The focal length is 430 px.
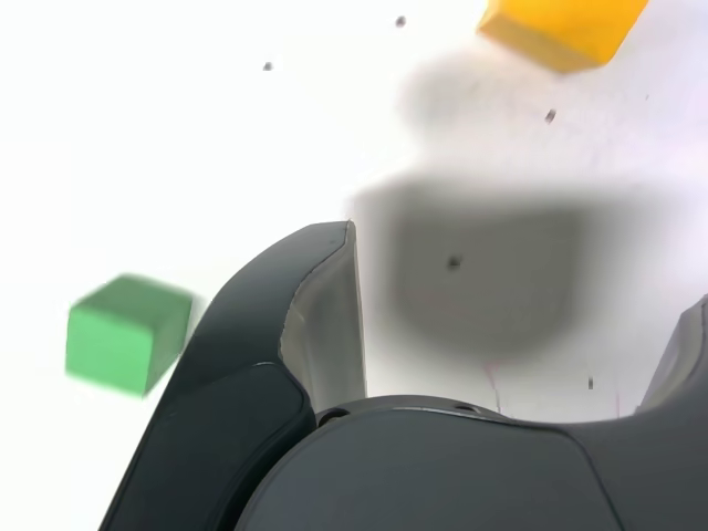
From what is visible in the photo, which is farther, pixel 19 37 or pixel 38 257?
pixel 38 257

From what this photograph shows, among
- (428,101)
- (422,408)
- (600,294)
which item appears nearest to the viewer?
(422,408)

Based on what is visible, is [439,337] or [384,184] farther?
[439,337]

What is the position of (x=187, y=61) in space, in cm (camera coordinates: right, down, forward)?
(-7.0, -8.8, 18.4)

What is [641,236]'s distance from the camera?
0.193 m

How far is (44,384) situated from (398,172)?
0.243 meters

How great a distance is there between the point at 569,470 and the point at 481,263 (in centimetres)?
15.9

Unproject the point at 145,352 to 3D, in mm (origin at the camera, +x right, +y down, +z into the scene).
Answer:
(-92, 39, 193)

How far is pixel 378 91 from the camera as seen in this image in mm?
182

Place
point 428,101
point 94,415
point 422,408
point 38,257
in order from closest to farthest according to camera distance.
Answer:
point 422,408 < point 428,101 < point 38,257 < point 94,415

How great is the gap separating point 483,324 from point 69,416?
254 mm

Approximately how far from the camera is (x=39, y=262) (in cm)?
22.7

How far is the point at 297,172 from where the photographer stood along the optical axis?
19.7 centimetres

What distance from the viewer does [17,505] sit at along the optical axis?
0.297 metres

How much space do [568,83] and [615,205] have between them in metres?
0.058

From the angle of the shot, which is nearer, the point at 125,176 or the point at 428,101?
the point at 428,101

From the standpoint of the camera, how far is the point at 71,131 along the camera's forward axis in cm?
20.0

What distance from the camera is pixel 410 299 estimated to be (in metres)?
0.215

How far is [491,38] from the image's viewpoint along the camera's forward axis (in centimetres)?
16.7

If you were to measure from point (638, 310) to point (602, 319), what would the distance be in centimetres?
1.7

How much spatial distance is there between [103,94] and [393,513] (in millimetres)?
212

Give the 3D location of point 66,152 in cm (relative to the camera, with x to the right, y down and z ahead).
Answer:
(-13.5, -5.4, 20.4)

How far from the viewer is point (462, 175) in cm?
19.1
